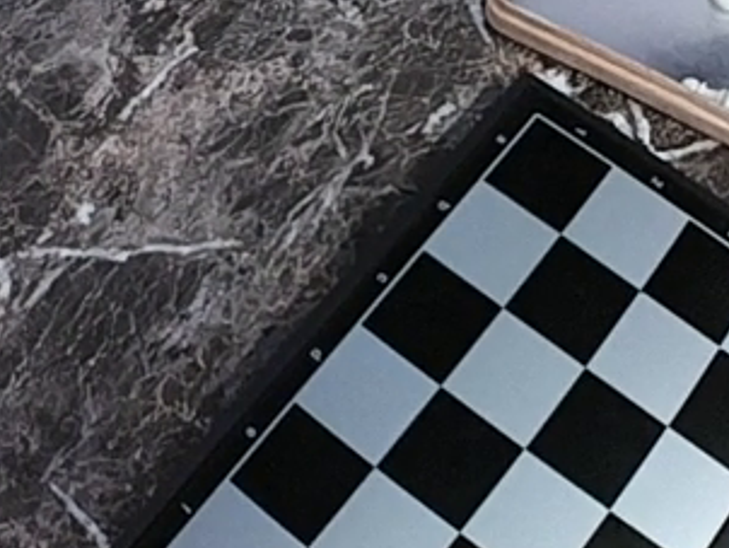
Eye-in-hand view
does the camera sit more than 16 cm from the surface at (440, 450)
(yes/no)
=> yes
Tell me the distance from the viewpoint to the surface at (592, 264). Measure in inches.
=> Its depth is about 10.2 in.
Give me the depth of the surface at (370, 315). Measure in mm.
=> The surface at (370, 315) sits about 259 mm away.
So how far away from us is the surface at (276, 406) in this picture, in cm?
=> The surface at (276, 406) sits about 25.2 cm away.
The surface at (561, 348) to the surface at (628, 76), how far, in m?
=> Straight line: 0.108 m.
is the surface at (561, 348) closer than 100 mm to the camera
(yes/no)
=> no
